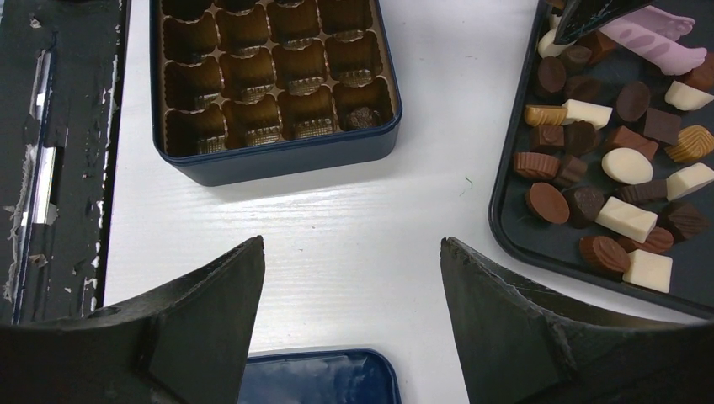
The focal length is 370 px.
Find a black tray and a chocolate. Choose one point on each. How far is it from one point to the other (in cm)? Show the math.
Black tray: at (539, 243), depth ≈ 29.5 cm
Chocolate: at (546, 202), depth ≈ 28.7 cm
Offset in the image plane ≈ 3.4 cm
Depth offset = 29.5 − 28.7 = 0.8 cm
Distance = √(offset in the image plane² + depth offset²) = √(3.4² + 0.8²) = 3.5 cm
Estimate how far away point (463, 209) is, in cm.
30.4
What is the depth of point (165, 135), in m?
0.270
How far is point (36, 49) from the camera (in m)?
0.345
